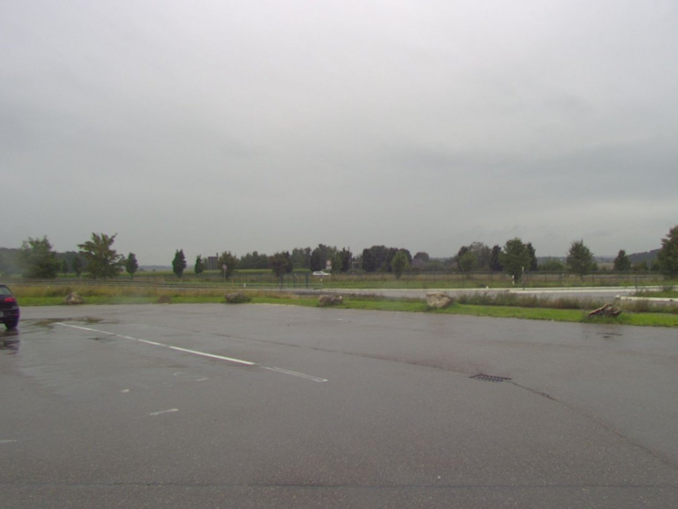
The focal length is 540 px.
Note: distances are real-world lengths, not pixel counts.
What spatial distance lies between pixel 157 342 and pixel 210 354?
2772mm

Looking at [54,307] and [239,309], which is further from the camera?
[54,307]

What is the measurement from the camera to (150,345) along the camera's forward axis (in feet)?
40.3

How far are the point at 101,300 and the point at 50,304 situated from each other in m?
2.49

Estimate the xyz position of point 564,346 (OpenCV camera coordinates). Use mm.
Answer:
(4014, 1587, 9239)

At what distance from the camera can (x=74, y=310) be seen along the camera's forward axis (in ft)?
89.6

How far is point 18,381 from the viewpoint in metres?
8.33

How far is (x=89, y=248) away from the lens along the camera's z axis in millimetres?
77195

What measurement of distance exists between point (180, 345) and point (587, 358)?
8.22 metres

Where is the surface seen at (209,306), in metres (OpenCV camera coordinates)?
(-6.13, 2.42, 26.55)

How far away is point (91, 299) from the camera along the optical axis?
105ft

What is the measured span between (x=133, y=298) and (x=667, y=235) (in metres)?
49.6

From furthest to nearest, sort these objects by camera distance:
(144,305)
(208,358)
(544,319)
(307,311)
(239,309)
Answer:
(144,305) > (239,309) > (307,311) > (544,319) > (208,358)

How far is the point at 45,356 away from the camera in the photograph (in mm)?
10849

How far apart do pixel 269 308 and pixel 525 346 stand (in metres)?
14.8

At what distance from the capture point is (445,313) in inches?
657

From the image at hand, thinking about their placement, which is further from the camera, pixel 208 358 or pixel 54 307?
pixel 54 307

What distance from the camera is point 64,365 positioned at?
31.2 ft

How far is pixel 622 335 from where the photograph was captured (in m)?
10.3

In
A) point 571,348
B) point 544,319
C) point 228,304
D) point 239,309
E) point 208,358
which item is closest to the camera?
point 571,348

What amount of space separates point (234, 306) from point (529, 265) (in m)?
36.5

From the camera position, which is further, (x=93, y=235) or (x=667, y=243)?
(x=93, y=235)

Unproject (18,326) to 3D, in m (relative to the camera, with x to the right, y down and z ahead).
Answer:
(-9.96, 2.20, 17.84)
